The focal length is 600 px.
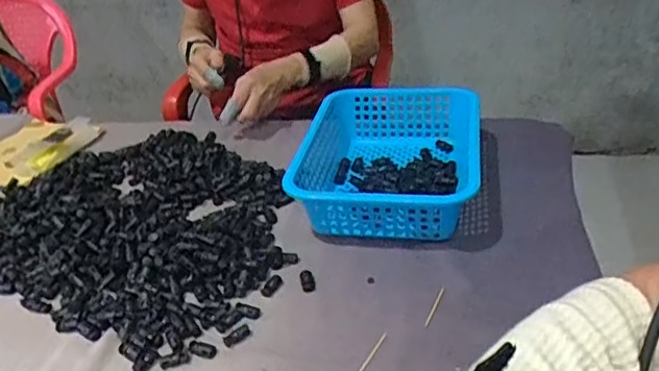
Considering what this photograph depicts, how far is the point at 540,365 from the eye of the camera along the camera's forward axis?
26.3 cm

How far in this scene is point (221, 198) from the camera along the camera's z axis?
0.813m

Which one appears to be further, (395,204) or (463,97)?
(463,97)

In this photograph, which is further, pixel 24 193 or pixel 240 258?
pixel 24 193

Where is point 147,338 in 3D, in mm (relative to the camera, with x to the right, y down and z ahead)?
(-181, 152, 599)

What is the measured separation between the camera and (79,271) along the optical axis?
0.689m

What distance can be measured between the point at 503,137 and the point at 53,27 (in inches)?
45.13

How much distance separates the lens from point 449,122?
0.877 m

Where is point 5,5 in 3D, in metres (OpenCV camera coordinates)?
(-0.787, -0.437, 1.460)

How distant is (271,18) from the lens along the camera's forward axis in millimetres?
1137

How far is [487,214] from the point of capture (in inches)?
28.10

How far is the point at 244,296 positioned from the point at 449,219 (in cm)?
24.2

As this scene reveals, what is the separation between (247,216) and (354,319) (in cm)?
22.6

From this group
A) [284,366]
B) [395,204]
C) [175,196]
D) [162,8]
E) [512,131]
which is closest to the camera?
[284,366]

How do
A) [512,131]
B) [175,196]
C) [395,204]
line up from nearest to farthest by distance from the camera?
[395,204] → [175,196] → [512,131]

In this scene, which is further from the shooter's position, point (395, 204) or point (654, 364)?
point (395, 204)

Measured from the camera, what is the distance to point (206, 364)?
1.868 ft

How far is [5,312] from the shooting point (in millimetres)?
664

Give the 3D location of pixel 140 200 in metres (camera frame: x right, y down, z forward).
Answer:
(-0.247, 0.020, 0.784)

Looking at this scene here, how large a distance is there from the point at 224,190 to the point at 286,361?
0.312 metres

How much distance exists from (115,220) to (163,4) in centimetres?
124.1

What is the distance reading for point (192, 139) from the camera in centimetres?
96.4

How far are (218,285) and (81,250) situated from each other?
179mm
